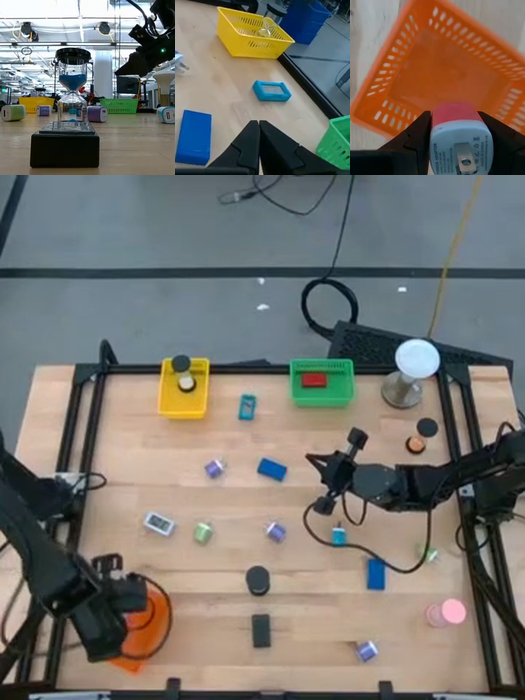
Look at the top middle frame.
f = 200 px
Prompt: Looking at this photo, what's the depth of the blue block at (x=194, y=137), in cm?
Response: It's roughly 20.7 centimetres from the lens.

Prompt: The surface at (x=340, y=53) is how far from the camera, in cm?
Response: 362.0 centimetres from the camera.

Prompt: what depth is the surface at (x=299, y=153) at
I need it in cm.
Response: Roughly 6.9 centimetres.

Prompt: distance from camera to the surface at (x=325, y=65), in cm?
Response: 290.0 centimetres or so.

Prompt: Does the surface at (x=309, y=154) sit beyond the 3.6 centimetres mark from the camera?
Response: Yep.

Prompt: How far into the scene is the surface at (x=197, y=27), counting from the camera, in cm?
Response: Estimated at 43.0 centimetres.

Prompt: Depth reading at the surface at (x=223, y=142), in cm?
Response: Depth: 23.9 centimetres.

